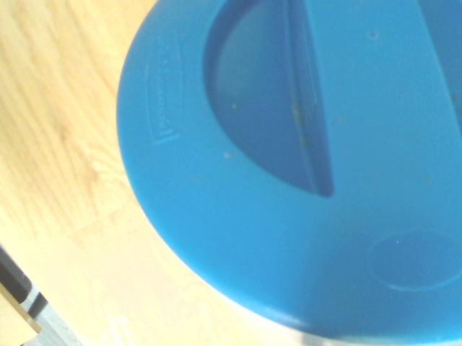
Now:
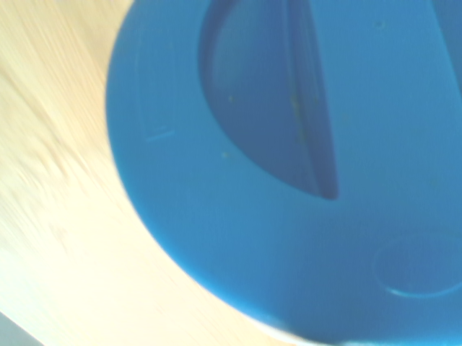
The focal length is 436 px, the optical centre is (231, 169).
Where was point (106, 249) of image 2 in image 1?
[202, 301]
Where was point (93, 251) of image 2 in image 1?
[189, 301]
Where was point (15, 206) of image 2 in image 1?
[120, 242]
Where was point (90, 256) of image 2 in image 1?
[186, 307]
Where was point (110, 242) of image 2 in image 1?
[207, 293]
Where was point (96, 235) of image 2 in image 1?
[193, 282]
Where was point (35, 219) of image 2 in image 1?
[136, 258]
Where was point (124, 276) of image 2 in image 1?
[218, 336]
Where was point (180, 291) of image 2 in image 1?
out of view
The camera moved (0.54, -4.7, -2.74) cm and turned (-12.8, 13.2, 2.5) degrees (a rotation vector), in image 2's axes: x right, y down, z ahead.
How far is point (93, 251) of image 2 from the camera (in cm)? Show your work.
Match in image 1: (189, 301)
Lens distortion: small
With the camera's turn undone = (189, 301) rotated by (12.8, -13.2, -2.5) degrees = (91, 207)
Shift in y = 207 - 251 = -44 px
Pixels from centre = 207 - 169 = 38 px
Depth = (focal length * move down - pixels from centre * move ahead) / shift = (436 * (-4.7) - 38 * (-2.74)) / (-44) = (-2049.2 - (-104.12)) / (-44) = -1945.08 / (-44) = 44.2 cm
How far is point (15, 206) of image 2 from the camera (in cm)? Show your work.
Match in image 1: (120, 242)
Lens distortion: small
With the camera's turn undone = (120, 242) rotated by (12.8, -13.2, -2.5) degrees = (8, 153)
Shift in y = 153 - 206 = -53 px
Pixels from centre = 153 - 169 = -16 px
Depth = (focal length * move down - pixels from centre * move ahead) / shift = (436 * (-4.7) - (-16) * (-2.74)) / (-53) = (-2049.2 - 43.84) / (-53) = -2093.04 / (-53) = 39.5 cm
